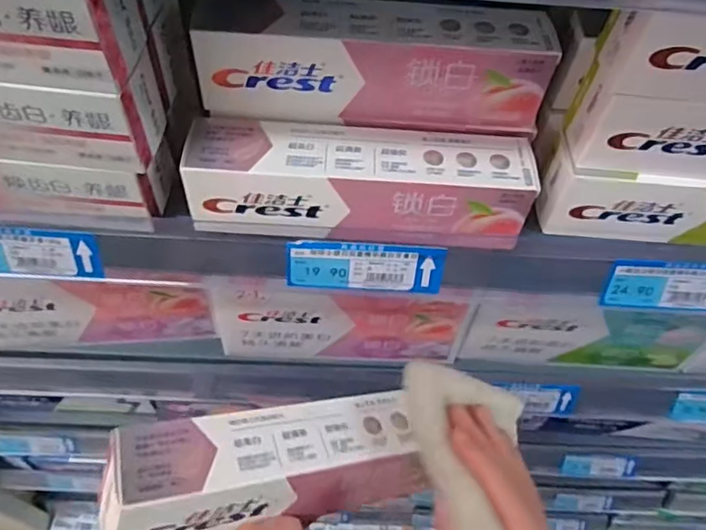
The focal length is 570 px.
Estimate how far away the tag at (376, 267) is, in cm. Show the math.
Endpoints: (286, 262), (444, 270)
Actual size: about 10.2 cm
Apparent size = sqrt((444 - 286)^2 + (270 - 262)^2) = 158 px
Distance = focal length * actual size / apparent size = 570 * 10.2 / 158 = 36.8 cm
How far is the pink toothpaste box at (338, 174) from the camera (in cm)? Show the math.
Endpoints: (179, 172), (537, 195)
Actual size: about 21.8 cm
Apparent size = sqrt((537 - 179)^2 + (195 - 172)^2) = 359 px
Distance = focal length * actual size / apparent size = 570 * 21.8 / 359 = 34.6 cm
